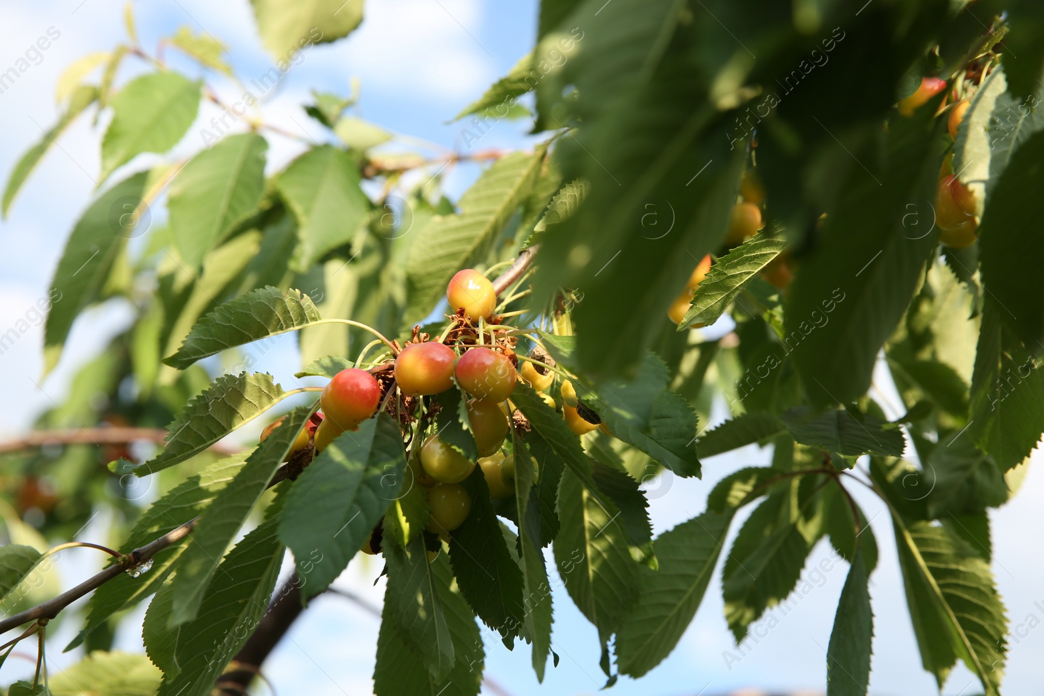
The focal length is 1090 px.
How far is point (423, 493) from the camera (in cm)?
36.0
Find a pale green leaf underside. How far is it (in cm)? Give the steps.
Pixel: (245, 323)
Endpoints: (163, 360), (311, 299)
Apparent span = √((311 - 163)² + (360 - 299)²) = 160 px
Physical span ≈ 5.4 cm
Depth = focal length × physical span / apparent span = 1090 × 5.4 / 160 = 36.8 cm
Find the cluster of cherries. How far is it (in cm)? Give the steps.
Pixel: (440, 379)
Endpoints: (292, 454), (552, 363)
Apparent span = √((552 - 292)² + (454 - 363)²) = 275 px
Physical span ≈ 8.8 cm
Depth = focal length × physical span / apparent span = 1090 × 8.8 / 275 = 34.9 cm
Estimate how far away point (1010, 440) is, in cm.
39.1
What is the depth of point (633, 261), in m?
0.22
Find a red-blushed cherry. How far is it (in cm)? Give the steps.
Pixel: (351, 398)
Endpoints: (325, 422), (372, 375)
Apparent span = √((372 - 325)² + (422 - 375)²) = 66 px
Physical span ≈ 2.1 cm
Depth = focal length × physical span / apparent span = 1090 × 2.1 / 66 = 34.7 cm
